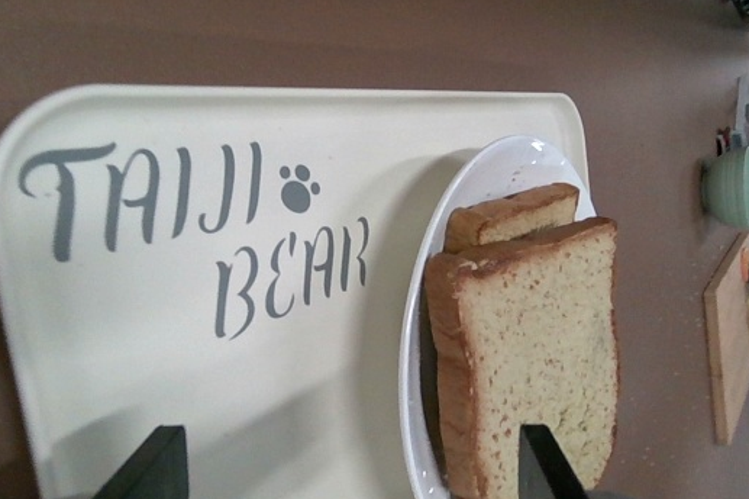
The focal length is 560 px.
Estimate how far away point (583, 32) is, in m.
0.459
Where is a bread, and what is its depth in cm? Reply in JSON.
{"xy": [522, 308], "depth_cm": 24.4}
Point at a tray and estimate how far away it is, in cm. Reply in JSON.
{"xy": [203, 247], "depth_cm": 18.8}
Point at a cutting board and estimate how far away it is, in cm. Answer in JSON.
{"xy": [727, 290], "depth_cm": 82.9}
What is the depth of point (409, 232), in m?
0.274
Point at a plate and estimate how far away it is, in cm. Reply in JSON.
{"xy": [519, 163], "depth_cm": 30.5}
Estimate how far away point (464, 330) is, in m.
0.220
